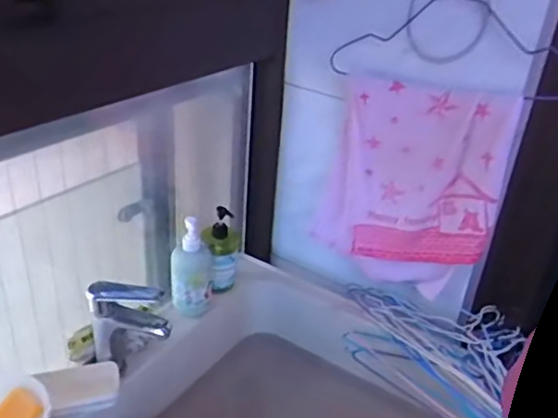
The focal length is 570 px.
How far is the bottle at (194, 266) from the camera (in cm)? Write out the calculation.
Opposite edges: (191, 216), (191, 317)
True size ≈ 18.2 cm
Apparent size = 317 - 216 = 101 px
Depth = focal length · true size / apparent size = 570 · 18.2 / 101 = 102.7 cm
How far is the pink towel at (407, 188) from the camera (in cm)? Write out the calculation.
Opposite edges: (477, 91), (428, 299)
True size ≈ 38.2 cm
Apparent size = √((477 - 428)² + (299 - 91)²) = 214 px
Depth = focal length · true size / apparent size = 570 · 38.2 / 214 = 101.7 cm
